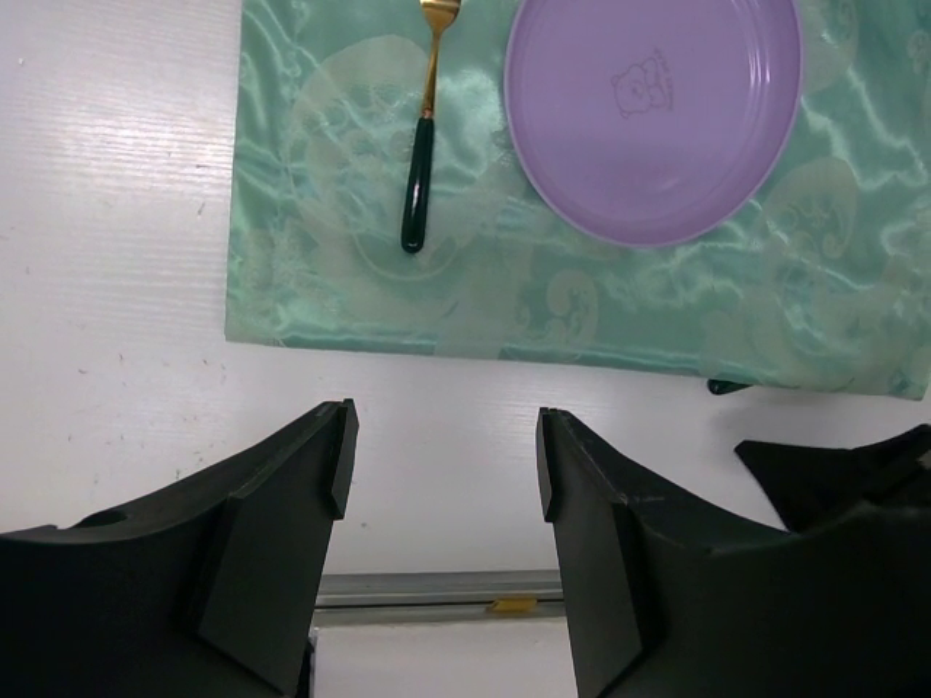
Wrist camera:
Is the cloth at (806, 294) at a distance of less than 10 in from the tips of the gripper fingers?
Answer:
no
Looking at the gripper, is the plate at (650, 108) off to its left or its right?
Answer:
right
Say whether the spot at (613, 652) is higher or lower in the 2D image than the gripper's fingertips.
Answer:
Lower.
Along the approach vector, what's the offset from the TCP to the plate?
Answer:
Approx. 11.1 in.
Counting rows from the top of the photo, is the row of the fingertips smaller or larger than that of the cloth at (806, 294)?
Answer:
Larger.
